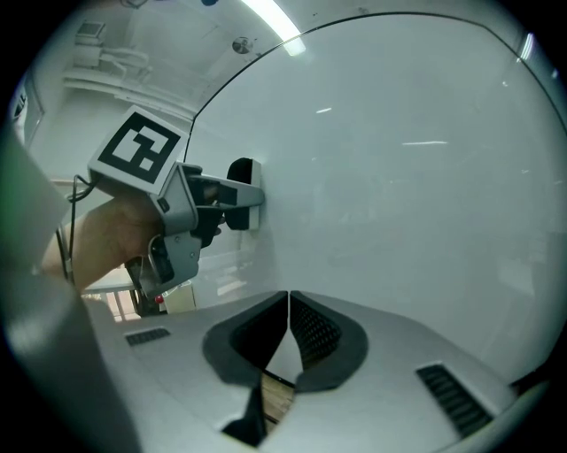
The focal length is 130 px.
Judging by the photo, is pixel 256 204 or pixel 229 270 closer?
pixel 256 204

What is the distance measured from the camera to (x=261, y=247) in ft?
0.670

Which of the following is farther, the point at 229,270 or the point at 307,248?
the point at 229,270

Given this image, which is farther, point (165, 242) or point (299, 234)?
point (299, 234)

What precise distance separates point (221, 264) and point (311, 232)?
0.213 meters

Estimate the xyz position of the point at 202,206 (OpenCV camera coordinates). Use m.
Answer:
(-0.087, -0.020, 0.125)

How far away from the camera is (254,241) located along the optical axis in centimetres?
21.2

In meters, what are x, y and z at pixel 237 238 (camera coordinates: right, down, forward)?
(-0.088, 0.024, 0.236)

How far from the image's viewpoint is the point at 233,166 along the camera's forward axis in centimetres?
19.5

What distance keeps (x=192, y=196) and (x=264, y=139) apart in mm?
160

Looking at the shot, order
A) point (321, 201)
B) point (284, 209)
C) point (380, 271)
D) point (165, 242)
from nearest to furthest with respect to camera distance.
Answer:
1. point (165, 242)
2. point (380, 271)
3. point (321, 201)
4. point (284, 209)

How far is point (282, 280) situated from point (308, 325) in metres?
0.111

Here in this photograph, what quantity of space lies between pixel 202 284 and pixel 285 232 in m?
0.322

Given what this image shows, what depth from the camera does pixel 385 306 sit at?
0.112m

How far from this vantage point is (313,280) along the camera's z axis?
0.159 m

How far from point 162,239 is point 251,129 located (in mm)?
246

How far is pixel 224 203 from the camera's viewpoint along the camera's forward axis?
0.461 feet

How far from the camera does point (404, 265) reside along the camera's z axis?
10.6cm

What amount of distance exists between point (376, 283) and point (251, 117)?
0.353 metres

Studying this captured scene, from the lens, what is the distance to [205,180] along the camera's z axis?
0.121 meters

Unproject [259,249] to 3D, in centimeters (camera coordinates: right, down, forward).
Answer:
(-4.2, 3.8, 20.7)

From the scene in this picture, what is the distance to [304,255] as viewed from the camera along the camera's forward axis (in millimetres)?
166

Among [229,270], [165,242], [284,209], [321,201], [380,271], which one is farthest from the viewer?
[229,270]
